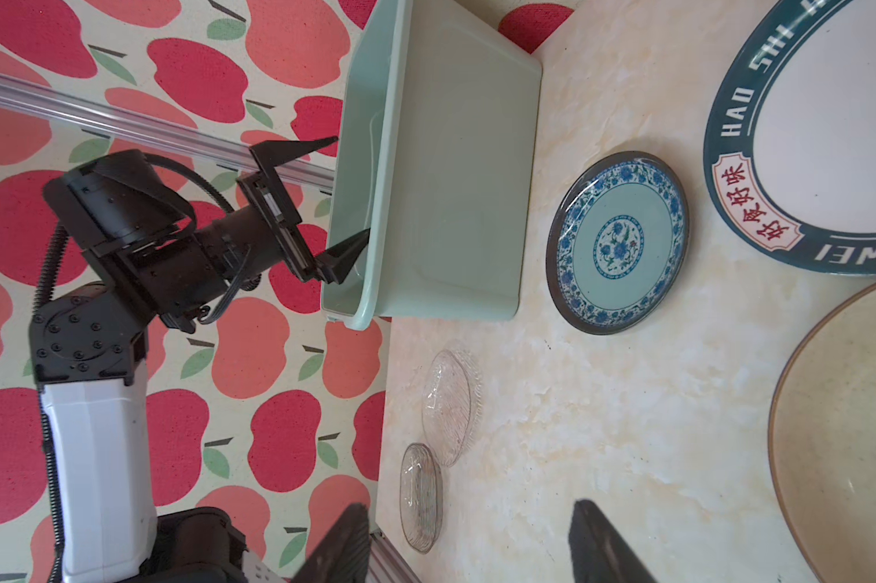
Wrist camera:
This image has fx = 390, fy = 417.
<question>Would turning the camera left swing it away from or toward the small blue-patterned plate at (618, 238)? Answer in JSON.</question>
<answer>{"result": "away from"}</answer>
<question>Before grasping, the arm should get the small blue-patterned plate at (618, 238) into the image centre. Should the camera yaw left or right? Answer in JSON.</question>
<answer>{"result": "right"}</answer>
